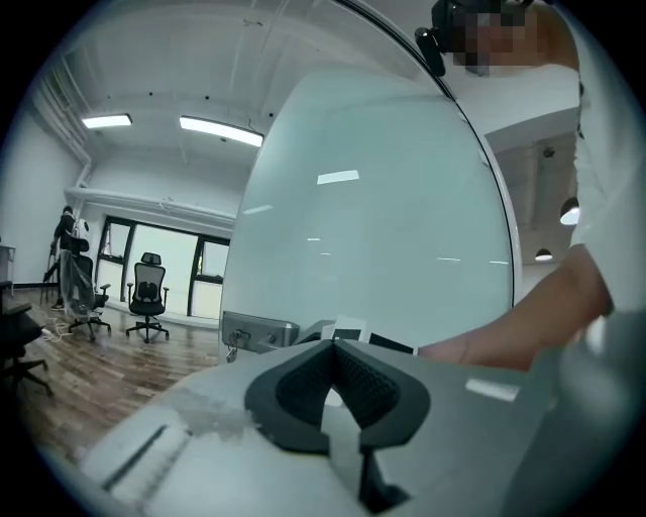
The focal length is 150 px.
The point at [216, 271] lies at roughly 257.1 centimeters from the camera.
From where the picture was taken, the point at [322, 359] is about 8.3 centimeters away.
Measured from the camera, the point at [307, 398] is 6.8 centimeters away.
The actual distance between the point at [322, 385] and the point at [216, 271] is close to 325.0 centimeters.
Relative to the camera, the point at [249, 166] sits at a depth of 246.3 centimeters.
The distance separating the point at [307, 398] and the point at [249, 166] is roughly 335.9 centimeters.
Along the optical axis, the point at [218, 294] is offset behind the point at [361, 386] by 244.1 centimeters.
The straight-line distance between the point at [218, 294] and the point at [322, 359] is 320.4 centimeters.
